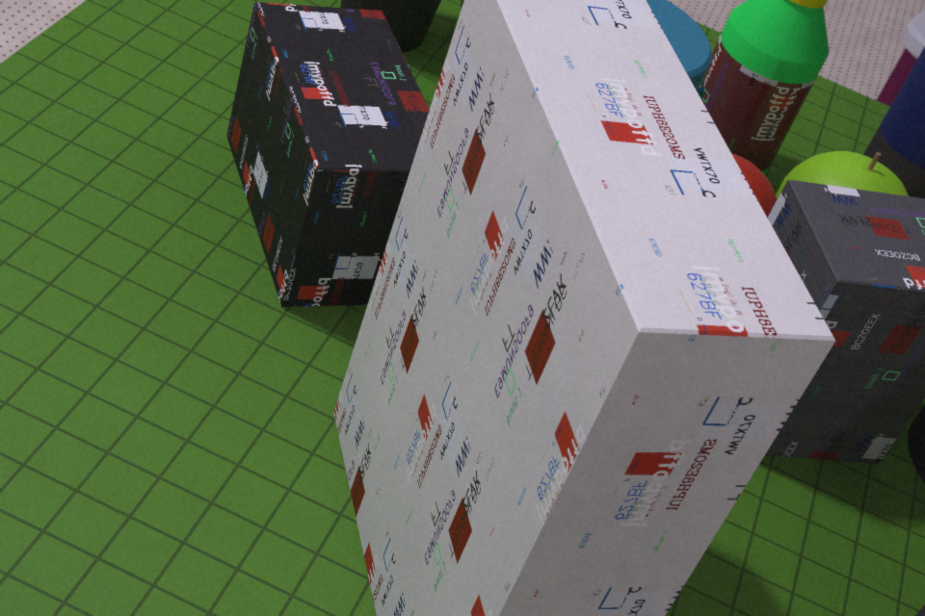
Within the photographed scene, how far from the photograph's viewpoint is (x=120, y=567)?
0.518m

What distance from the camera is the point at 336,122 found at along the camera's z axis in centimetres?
61.6

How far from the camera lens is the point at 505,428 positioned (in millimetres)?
423

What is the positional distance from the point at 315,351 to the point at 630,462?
0.879 ft

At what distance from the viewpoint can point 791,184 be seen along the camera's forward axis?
628mm

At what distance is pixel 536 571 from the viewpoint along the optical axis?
40.9 cm

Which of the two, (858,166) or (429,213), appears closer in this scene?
(429,213)

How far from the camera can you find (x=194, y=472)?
55.9cm

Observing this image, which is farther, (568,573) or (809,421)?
(809,421)

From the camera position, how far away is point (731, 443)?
38.6 cm

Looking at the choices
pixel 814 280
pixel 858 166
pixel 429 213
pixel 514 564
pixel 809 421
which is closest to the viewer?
pixel 514 564

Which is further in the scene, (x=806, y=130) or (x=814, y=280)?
(x=806, y=130)

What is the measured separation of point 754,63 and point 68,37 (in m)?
0.357

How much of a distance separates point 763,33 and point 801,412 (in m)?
0.221

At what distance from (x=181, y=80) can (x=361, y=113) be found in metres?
0.159

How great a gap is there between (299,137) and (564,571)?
0.876 ft

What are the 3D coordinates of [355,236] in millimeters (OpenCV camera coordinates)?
(-46, -31, 623)

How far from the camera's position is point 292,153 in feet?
2.037

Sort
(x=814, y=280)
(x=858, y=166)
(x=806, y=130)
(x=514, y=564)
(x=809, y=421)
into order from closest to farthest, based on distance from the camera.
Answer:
(x=514, y=564) → (x=814, y=280) → (x=809, y=421) → (x=858, y=166) → (x=806, y=130)

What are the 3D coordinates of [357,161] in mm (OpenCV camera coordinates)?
(-43, -61, 600)

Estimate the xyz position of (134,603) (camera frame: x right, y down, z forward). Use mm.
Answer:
(-116, 104, 509)

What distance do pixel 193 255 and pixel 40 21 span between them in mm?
1624

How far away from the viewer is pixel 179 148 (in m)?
0.703
